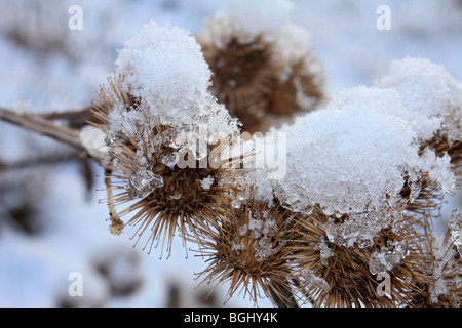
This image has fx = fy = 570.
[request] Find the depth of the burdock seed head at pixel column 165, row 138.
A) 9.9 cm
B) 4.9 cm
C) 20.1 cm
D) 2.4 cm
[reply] A
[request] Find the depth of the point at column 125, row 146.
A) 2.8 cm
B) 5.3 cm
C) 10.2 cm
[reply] C
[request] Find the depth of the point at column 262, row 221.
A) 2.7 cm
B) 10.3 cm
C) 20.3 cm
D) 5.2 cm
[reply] B
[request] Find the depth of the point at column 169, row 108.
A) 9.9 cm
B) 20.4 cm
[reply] A
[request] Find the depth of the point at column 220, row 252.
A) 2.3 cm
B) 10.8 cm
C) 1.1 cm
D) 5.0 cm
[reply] B
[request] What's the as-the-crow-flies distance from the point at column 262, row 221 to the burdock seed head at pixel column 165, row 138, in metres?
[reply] 0.023 m.
